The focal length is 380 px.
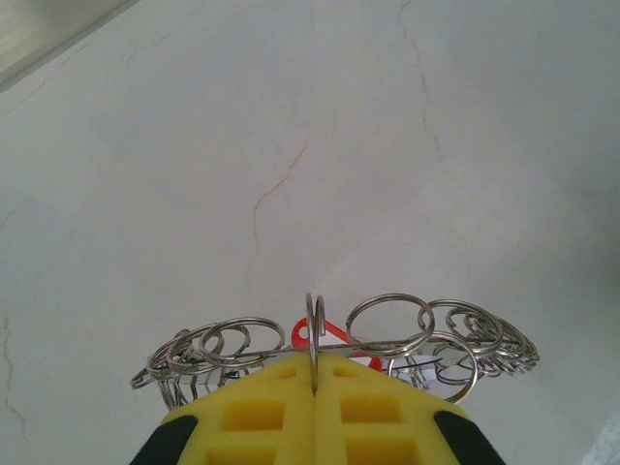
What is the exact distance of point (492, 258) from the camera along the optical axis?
270mm

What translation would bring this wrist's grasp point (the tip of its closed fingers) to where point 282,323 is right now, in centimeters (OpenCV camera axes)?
(-2.1, 2.9, 17.5)

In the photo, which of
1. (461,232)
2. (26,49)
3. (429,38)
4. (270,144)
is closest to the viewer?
(461,232)

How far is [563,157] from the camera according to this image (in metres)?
0.294

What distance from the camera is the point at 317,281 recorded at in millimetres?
277

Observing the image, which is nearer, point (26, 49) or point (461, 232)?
point (461, 232)

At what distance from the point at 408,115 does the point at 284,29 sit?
0.160 m

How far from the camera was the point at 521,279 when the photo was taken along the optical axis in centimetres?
26.3

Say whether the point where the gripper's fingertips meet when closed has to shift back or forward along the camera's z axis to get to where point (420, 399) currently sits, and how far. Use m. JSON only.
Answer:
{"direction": "back", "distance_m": 0.026}

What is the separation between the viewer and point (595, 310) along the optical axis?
25.0 cm

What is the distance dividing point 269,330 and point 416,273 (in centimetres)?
11.1

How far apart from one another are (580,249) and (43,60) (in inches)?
20.93

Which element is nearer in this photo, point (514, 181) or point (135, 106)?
point (514, 181)

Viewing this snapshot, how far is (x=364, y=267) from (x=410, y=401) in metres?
0.211

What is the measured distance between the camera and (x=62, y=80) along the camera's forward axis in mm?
384

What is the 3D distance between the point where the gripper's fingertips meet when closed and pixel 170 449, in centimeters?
4.5

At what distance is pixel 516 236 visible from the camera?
27.4 centimetres

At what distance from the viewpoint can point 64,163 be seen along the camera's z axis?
343mm

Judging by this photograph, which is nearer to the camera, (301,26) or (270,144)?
(270,144)

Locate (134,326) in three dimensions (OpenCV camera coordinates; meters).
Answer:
(-0.129, 0.070, 0.278)

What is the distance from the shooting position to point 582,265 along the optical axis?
262mm

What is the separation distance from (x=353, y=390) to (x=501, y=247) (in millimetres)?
239

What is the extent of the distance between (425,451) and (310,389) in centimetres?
2.5

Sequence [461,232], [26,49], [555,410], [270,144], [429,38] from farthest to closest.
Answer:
[26,49], [429,38], [270,144], [461,232], [555,410]

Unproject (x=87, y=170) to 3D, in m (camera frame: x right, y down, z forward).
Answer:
(-0.199, -0.055, 0.337)

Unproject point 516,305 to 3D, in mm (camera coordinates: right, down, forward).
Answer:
(140, 50, 256)

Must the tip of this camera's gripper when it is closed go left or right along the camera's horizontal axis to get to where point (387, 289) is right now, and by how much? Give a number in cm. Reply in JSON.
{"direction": "right", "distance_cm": 5.3}
